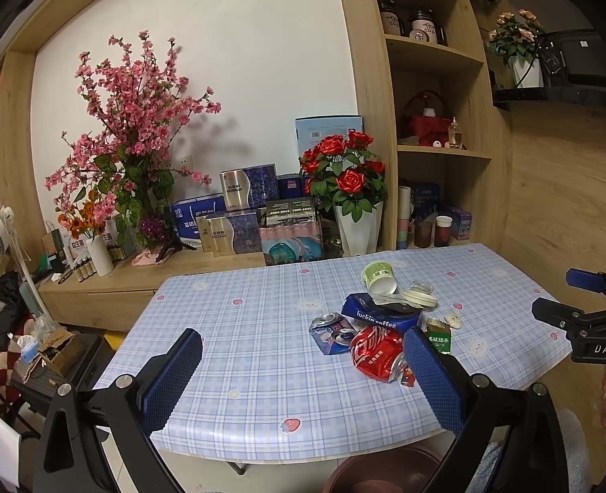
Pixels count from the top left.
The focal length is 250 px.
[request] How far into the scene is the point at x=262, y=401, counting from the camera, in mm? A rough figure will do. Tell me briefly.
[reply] I'd estimate 350 millimetres.
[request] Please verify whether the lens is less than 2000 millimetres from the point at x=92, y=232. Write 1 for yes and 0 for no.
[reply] 1
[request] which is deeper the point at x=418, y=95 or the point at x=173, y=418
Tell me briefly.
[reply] The point at x=418, y=95.
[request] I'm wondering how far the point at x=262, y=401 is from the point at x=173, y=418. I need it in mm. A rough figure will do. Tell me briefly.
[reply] Looks like 163 millimetres.
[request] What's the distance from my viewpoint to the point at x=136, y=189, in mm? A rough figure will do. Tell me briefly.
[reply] Around 876 millimetres.
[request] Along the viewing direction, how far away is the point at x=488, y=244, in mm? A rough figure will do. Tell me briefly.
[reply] Looks like 800 millimetres.
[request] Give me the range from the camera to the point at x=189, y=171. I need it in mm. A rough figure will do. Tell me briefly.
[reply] 953 millimetres from the camera.
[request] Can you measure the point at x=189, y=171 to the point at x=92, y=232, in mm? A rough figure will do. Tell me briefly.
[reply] The distance is about 552 millimetres.
